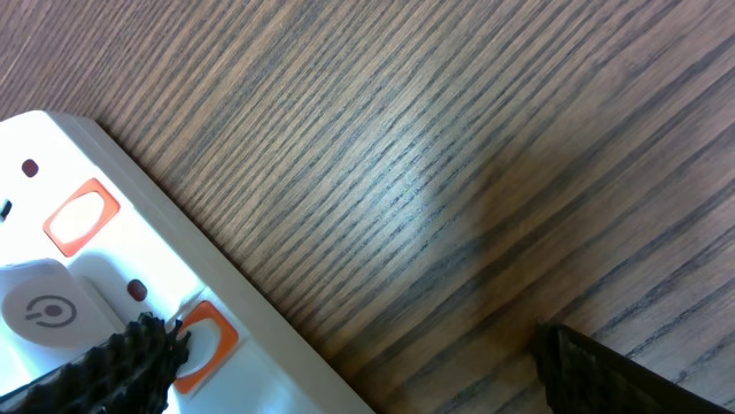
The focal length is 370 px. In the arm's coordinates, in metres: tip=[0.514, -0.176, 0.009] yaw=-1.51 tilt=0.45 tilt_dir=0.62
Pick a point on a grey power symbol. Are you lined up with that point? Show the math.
Grey power symbol: at (52, 309)
Where the gripper would land: (378, 318)
Gap right in the image ~ -0.067 m
Gap up in the image ~ 0.011 m
Image right, in the arm's axes = (cos(yaw), sin(yaw)) = (cos(-1.51), sin(-1.51)) = (0.061, -0.998)
Image up, in the arm's axes = (-sin(yaw), cos(yaw)) = (0.998, 0.061)
Move = gap right * image right + gap up * image up = -0.067 * (0.061, -0.998) + 0.011 * (0.998, 0.061) = (0.007, 0.068) m
Goal = tip + move = (0.514, -0.176) + (0.007, 0.068) = (0.521, -0.108) m
Length of the move = sqrt(0.007**2 + 0.068**2) = 0.068 m
Lined up (within 0.02 m)? 0.068 >= 0.02, so no
